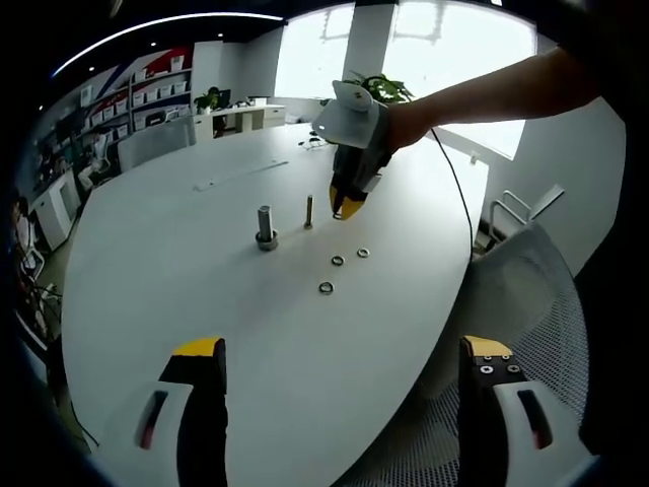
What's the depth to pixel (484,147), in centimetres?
160.1
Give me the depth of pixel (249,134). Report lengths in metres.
0.952
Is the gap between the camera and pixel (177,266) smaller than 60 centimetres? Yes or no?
Yes
